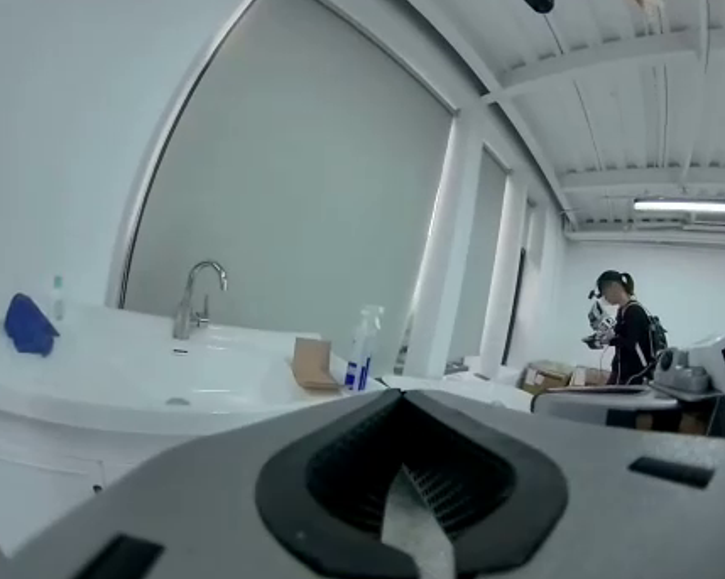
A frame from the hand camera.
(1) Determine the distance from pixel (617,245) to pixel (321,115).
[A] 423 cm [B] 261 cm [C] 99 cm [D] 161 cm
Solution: A
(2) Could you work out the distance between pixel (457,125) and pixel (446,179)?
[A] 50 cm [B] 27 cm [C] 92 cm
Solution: A
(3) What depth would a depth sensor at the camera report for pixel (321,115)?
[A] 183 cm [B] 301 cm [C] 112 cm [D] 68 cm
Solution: C
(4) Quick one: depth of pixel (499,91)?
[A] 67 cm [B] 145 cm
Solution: B
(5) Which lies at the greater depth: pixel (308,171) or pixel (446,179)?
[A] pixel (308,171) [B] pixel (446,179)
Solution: B
